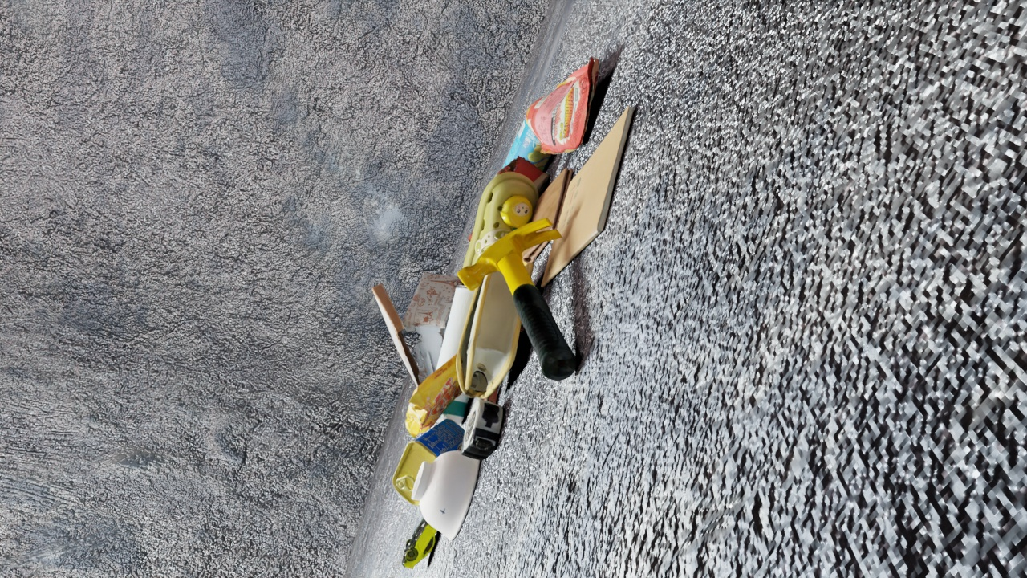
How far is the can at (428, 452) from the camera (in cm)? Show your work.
Opposite edges: (453, 420), (398, 493)
Real span across the line of sight ≈ 12.9 cm
Span in the image = √((453 − 398)² + (493 − 420)²) = 91 px
Focal length ≈ 740 px
Depth = focal length × real span ÷ span in the image = 740 × 12.9 ÷ 91 = 104.9 cm
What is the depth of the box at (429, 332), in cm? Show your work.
Opposite edges: (422, 274), (422, 380)
Real span across the line of sight ≈ 18.9 cm
Span in the image = 380 − 274 = 106 px
Depth = focal length × real span ÷ span in the image = 740 × 18.9 ÷ 106 = 131.9 cm
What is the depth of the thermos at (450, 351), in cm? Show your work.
Opposite edges: (457, 286), (451, 419)
Real span across the line of sight ≈ 21.7 cm
Span in the image = √((457 − 451)² + (419 − 286)²) = 133 px
Depth = focal length × real span ÷ span in the image = 740 × 21.7 ÷ 133 = 120.7 cm
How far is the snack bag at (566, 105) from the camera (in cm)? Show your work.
Opposite edges: (526, 119), (598, 64)
Real span across the line of sight ≈ 13.0 cm
Span in the image = √((598 − 526)² + (119 − 64)²) = 91 px
Depth = focal length × real span ÷ span in the image = 740 × 13.0 ÷ 91 = 105.7 cm
